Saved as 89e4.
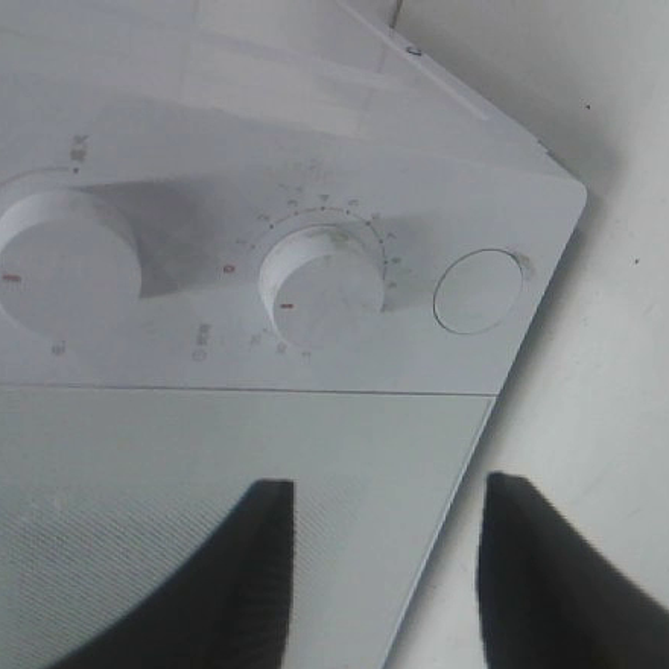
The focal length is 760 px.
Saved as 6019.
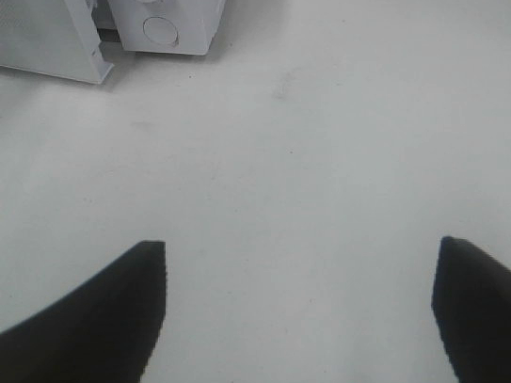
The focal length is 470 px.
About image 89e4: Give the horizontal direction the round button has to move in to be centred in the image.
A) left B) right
A)
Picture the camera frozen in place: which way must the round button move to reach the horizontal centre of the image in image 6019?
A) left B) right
B)
